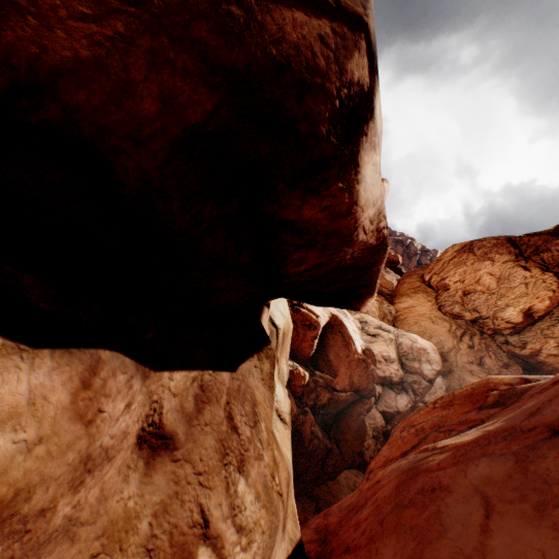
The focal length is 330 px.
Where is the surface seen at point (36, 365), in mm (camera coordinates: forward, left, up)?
(1833, 1379, -490)

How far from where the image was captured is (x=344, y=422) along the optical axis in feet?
73.0

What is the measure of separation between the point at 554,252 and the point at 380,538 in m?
38.6

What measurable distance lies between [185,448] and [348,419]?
836 inches

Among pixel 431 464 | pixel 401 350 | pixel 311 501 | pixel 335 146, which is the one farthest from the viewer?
pixel 401 350

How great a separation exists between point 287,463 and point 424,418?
7315mm

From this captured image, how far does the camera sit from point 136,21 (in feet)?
5.20

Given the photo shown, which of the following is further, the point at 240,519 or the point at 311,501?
the point at 311,501

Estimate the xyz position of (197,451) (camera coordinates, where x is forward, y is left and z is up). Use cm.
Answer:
(330, 83, -174)

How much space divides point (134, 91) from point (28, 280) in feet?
4.04

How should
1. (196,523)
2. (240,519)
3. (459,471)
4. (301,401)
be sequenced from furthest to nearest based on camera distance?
1. (301,401)
2. (459,471)
3. (240,519)
4. (196,523)

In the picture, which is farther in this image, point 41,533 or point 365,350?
point 365,350

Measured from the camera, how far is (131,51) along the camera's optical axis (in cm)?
161

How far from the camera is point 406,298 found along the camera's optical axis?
42152 millimetres

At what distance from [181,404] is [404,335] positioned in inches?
1324

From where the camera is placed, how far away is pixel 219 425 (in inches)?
141

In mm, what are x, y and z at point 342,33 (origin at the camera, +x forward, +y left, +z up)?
(2102, -395, 1537)

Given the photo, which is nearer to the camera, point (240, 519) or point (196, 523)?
point (196, 523)

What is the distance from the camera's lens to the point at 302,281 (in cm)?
334

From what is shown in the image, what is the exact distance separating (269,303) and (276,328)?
0.48 m

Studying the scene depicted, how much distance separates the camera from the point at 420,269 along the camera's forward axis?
44556mm

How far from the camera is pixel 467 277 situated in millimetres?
36638

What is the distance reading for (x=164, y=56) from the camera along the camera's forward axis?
1701mm
